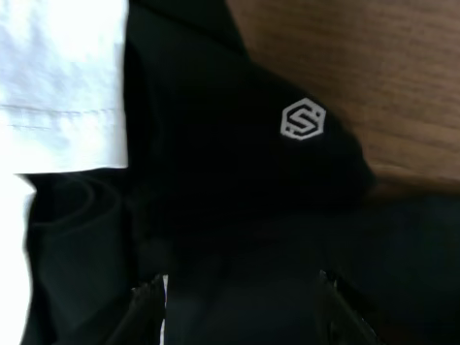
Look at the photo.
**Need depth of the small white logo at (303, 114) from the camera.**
0.133 meters

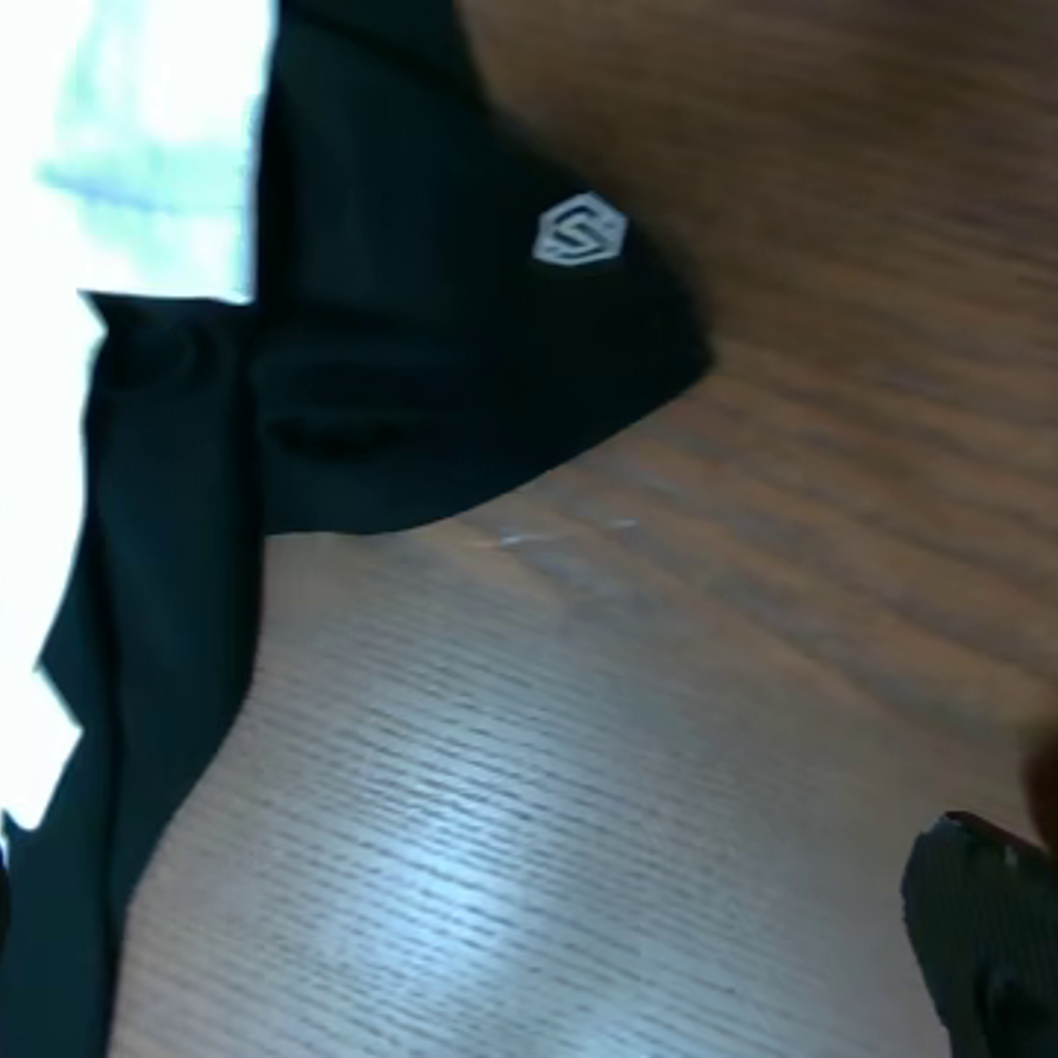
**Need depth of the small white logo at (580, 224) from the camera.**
0.208 meters

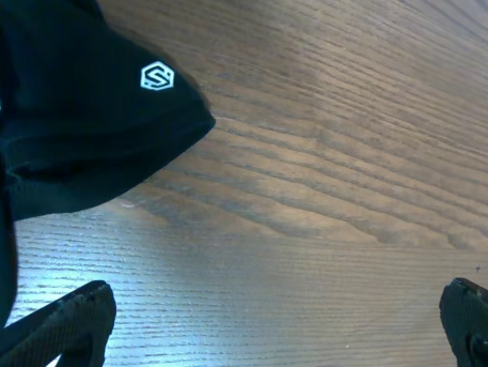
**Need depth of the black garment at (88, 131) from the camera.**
0.174 meters

